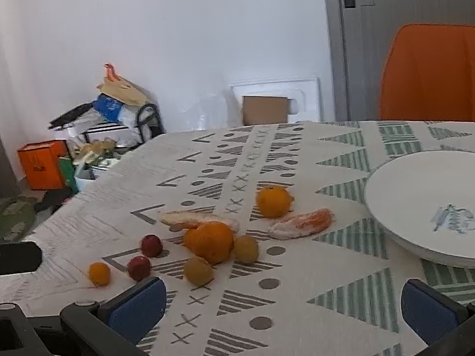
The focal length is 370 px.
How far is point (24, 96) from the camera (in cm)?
210.0
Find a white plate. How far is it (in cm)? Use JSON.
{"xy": [456, 208], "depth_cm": 37.5}
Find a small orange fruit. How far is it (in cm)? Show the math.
Position in the image: (272, 199)
Edge pixels: (257, 205), (292, 197)
Size in the image = sqrt((292 - 257)**2 + (205 - 197)**2) = 36 px
Physical size ~ 3.9 cm
Depth = focal length * physical size / size in the image = 370 * 3.9 / 36 = 40.1 cm
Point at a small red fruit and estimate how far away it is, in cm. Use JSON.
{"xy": [140, 266], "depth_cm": 33.8}
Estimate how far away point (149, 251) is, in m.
0.373
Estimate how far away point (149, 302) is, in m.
0.115
